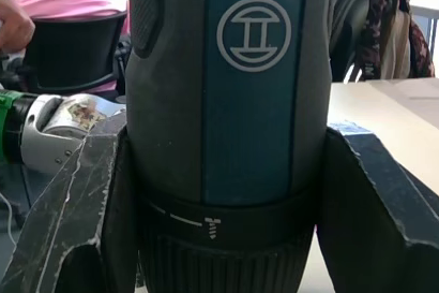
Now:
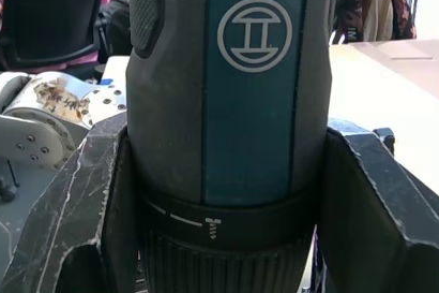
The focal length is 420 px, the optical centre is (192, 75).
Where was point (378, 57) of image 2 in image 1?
[396, 96]
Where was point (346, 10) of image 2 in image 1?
[363, 46]
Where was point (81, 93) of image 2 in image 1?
moved
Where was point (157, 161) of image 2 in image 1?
on the gripper
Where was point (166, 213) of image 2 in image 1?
on the gripper
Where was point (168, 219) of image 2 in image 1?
on the gripper
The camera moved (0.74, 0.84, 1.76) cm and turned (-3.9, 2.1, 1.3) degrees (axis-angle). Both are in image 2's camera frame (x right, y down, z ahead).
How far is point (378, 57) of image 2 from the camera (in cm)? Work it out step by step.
In image 1: (396, 96)
Lens distortion: small
Corrected for the turn = (396, 96) rotated by (3.9, -2.1, -1.3) degrees = (377, 63)
Shift in y = 63 - 57 = 6 px, too small to triangulate
Depth by eye: about 64.0 cm
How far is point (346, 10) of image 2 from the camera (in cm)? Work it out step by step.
In image 1: (363, 46)
Lens distortion: small
Corrected for the turn = (363, 46) rotated by (3.9, -2.1, -1.3) degrees = (345, 14)
Shift in y = 14 - 10 = 4 px, too small to triangulate
Depth by eye: about 97.7 cm
